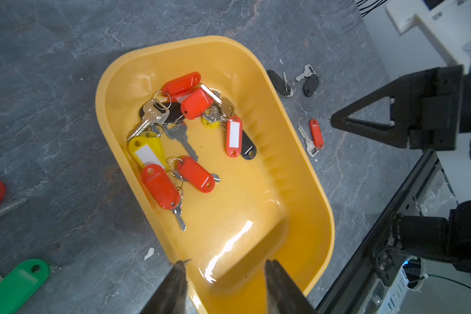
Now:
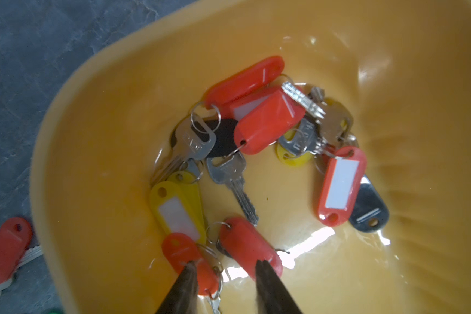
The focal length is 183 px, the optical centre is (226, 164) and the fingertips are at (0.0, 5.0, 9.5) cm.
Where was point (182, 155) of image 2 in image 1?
[149, 121]
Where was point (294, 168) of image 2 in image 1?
[212, 130]
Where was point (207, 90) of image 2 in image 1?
[164, 85]
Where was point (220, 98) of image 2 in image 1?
[171, 90]
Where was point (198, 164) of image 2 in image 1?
[158, 128]
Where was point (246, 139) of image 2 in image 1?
[187, 110]
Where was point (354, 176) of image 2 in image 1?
[239, 130]
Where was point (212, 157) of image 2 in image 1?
[167, 123]
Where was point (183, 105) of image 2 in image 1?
[149, 93]
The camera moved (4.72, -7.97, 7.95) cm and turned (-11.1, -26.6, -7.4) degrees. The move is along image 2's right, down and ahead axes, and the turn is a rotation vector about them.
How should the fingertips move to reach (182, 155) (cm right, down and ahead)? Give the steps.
Match in image 1: (149, 121)
Lens distortion: small
With the camera's turn undone = (149, 121) rotated by (11.1, 26.6, 7.4) degrees = (244, 81)
Disparity in y = 81 − 155 = -74 px
Pixels from centre = 81 − 164 = -83 px
Depth = (focal length × move down − pixels from centre × move ahead) ÷ disparity = (183 × (-7.97) − (-83) × 7.95) ÷ (-74) = (-1458.51 − (-659.85)) ÷ (-74) = -798.66 ÷ (-74) = 10.8 cm
Right of the camera = (x − centre x) × depth ÷ focal length = (182 − 226) × 10.8 ÷ 183 = -2.6 cm
Down from the camera = (y − centre y) × depth ÷ focal length = (155 − 164) × 10.8 ÷ 183 = -0.5 cm
Offset = (right, down, depth) − fingertips = (-2.6, -0.5, 10.8) − (0.0, 5.0, 9.5) = (-2.6, -5.5, 1.3) cm
Between the fingers? no
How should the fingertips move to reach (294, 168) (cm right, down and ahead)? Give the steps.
Match in image 1: (212, 130)
Lens distortion: small
With the camera's turn undone = (212, 130) rotated by (11.1, 26.6, 7.4) degrees = (311, 90)
Disparity in y = 90 − 168 = -78 px
Pixels from centre = 90 − 164 = -74 px
Depth = (focal length × move down − pixels from centre × move ahead) ÷ disparity = (183 × (-7.97) − (-74) × 7.95) ÷ (-78) = (-1458.51 − (-588.3)) ÷ (-78) = -870.21 ÷ (-78) = 11.2 cm
Right of the camera = (x − centre x) × depth ÷ focal length = (294 − 226) × 11.2 ÷ 183 = 4.2 cm
Down from the camera = (y − centre y) × depth ÷ focal length = (168 − 164) × 11.2 ÷ 183 = 0.2 cm
Offset = (right, down, depth) − fingertips = (4.2, 0.2, 11.2) − (0.0, 5.0, 9.5) = (4.2, -4.8, 1.7) cm
Between the fingers? no
